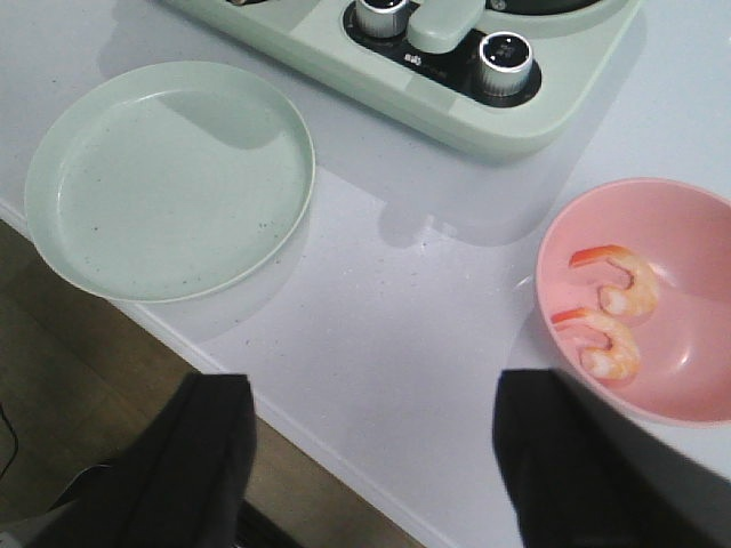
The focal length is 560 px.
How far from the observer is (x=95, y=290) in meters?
0.34

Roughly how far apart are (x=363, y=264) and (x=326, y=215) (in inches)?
1.74

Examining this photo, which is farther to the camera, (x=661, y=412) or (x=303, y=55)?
(x=303, y=55)

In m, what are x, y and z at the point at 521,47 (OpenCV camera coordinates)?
(0.094, -0.125, 0.333)

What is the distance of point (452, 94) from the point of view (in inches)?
13.53

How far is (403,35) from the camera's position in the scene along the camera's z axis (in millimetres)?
362

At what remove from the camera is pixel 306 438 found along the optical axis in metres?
0.32

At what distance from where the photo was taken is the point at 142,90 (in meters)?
0.41

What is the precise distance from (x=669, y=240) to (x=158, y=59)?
385 mm

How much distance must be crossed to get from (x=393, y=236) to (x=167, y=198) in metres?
0.15

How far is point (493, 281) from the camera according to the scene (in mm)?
359

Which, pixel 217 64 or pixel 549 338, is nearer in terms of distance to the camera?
pixel 549 338

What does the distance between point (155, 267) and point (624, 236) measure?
0.29 m

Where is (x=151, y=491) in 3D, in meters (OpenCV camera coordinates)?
(-0.031, 0.034, 0.084)

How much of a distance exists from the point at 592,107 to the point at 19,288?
4.138ft

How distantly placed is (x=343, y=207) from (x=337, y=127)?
0.220 ft

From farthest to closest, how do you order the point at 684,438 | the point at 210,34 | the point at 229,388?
1. the point at 210,34
2. the point at 684,438
3. the point at 229,388

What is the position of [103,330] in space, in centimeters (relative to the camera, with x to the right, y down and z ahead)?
(-55.4, 14.9, 121.2)

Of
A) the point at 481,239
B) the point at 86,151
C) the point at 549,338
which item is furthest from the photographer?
the point at 86,151

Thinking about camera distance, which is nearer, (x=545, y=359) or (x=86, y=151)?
(x=545, y=359)

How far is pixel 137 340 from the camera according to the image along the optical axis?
1199mm

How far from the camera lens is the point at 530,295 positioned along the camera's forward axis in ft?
1.16

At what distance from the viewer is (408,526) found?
0.985 ft
